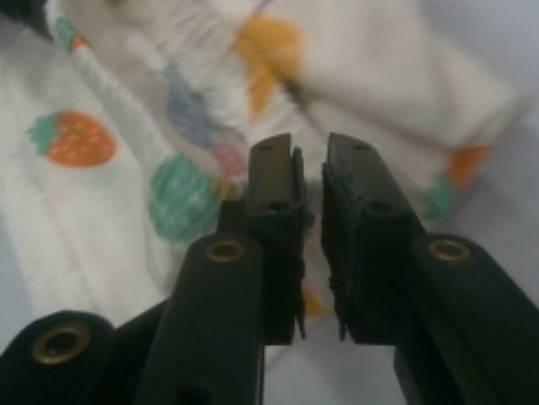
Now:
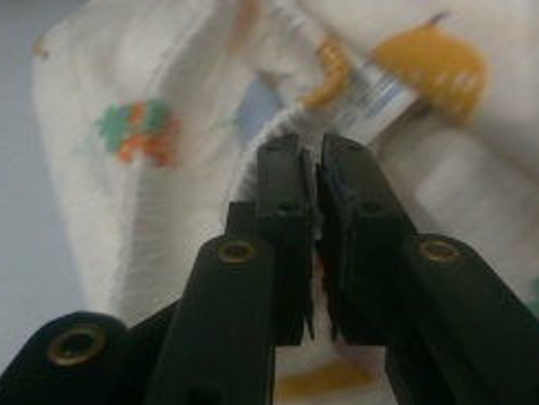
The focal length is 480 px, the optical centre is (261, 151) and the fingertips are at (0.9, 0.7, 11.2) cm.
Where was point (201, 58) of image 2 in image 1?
[121, 64]
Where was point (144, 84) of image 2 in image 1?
[70, 95]
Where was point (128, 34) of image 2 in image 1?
[55, 54]
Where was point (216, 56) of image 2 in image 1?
[132, 59]
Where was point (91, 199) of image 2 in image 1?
[26, 196]
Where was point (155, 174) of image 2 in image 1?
[85, 171]
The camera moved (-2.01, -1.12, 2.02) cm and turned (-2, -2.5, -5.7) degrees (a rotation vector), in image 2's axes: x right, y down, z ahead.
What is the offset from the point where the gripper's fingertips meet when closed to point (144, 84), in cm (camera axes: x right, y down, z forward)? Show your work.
Match in image 1: (70, 95)
Lens distortion: small
Corrected for the turn = (70, 95) rotated by (2, 2.5, 5.7) degrees = (100, 61)
Disparity in x = 100 - 144 = -44 px
Pixels from centre = 100 - 261 = -161 px
Depth = (focal length · move right - pixels from centre · move ahead) / disparity = (480 · (-2.01) - (-161) · 2.02) / (-44) = (-964.8 - (-325.22)) / (-44) = -639.58 / (-44) = 14.5 cm
Right of the camera = (x - centre x) · depth / focal length = (144 - 261) · 14.5 / 480 = -3.5 cm
Down from the camera = (y - centre y) · depth / focal length = (84 - 151) · 14.5 / 480 = -2.0 cm
Offset = (right, down, depth) - fingertips = (-3.5, -2.0, 14.5) - (0.9, 0.7, 11.2) = (-4.4, -2.7, 3.3) cm
Would the fingertips close on that exact spot? no
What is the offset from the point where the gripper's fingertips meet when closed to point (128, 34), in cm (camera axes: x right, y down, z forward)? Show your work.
Match in image 1: (55, 54)
Lens distortion: small
Corrected for the turn = (55, 54) rotated by (2, 2.5, 5.7) degrees = (89, 19)
Disparity in x = 89 - 128 = -39 px
Pixels from centre = 89 - 261 = -172 px
Depth = (focal length · move right - pixels from centre · move ahead) / disparity = (480 · (-2.01) - (-172) · 2.02) / (-39) = (-964.8 - (-347.44)) / (-39) = -617.36 / (-39) = 15.8 cm
Right of the camera = (x - centre x) · depth / focal length = (128 - 261) · 15.8 / 480 = -4.4 cm
Down from the camera = (y - centre y) · depth / focal length = (34 - 151) · 15.8 / 480 = -3.9 cm
Offset = (right, down, depth) - fingertips = (-4.4, -3.9, 15.8) - (0.9, 0.7, 11.2) = (-5.3, -4.6, 4.6) cm
Would the fingertips close on that exact spot? no
